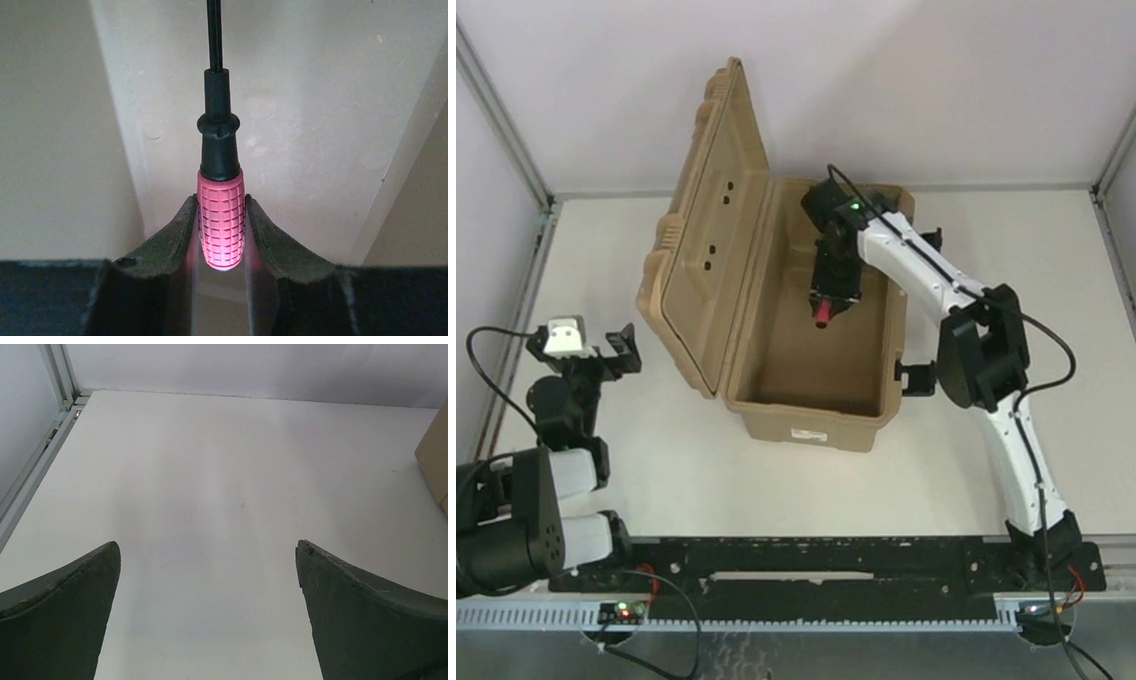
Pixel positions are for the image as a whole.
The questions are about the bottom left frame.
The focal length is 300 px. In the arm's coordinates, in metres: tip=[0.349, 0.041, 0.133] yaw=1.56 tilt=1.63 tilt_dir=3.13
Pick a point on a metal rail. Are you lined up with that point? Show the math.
Metal rail: pixel (18, 501)
Spot straight below the gripper: (203, 644)
Offset right in the image: about -0.224 m
Offset up in the image: about 0.166 m
Image right, in the arm's axes = (cos(yaw), sin(yaw)) = (cos(1.56), sin(1.56)) = (0.011, 1.000)
Image up, in the arm's axes = (-sin(yaw), cos(yaw)) = (-1.000, 0.011)
Move = offset right * image right + offset up * image up = -0.224 * (0.011, 1.000) + 0.166 * (-1.000, 0.011) = (-0.168, -0.222) m
Goal = tip + move = (0.349, 0.041) + (-0.168, -0.222) = (0.181, -0.181) m
Distance to move = sqrt((-0.168)^2 + (-0.222)^2) = 0.278 m
Lined up (within 0.02 m)? 0.278 >= 0.02, so no
